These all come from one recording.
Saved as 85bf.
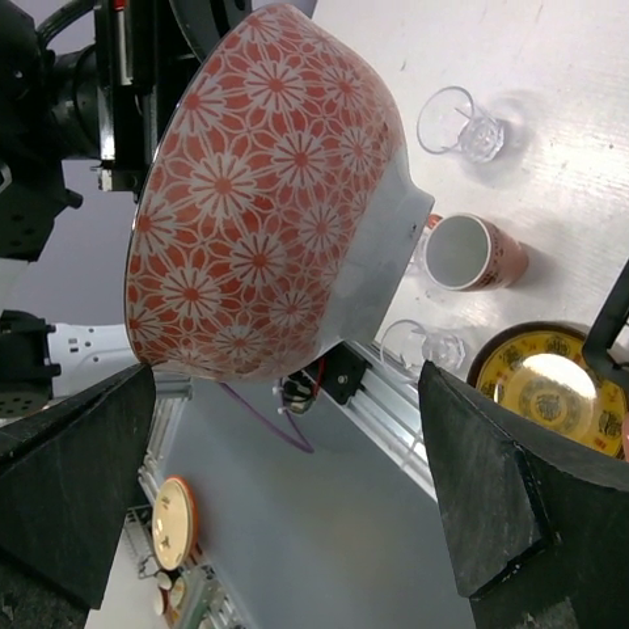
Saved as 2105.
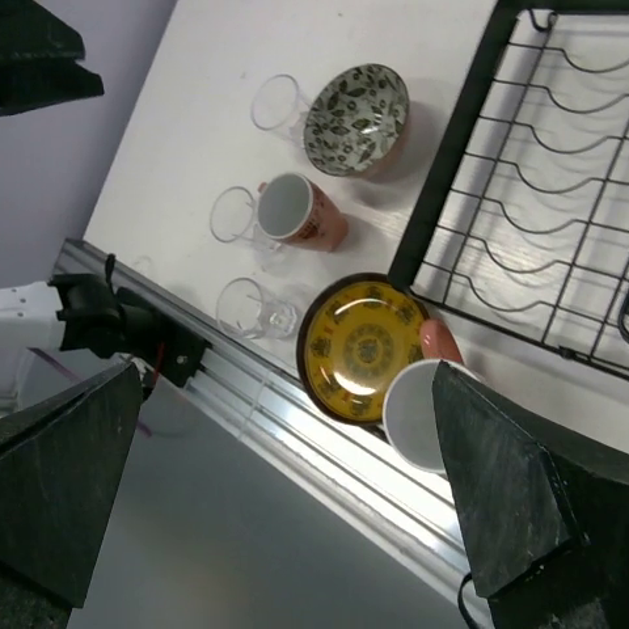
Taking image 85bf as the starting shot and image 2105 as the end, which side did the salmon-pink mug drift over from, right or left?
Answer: right
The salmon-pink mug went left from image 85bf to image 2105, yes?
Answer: yes
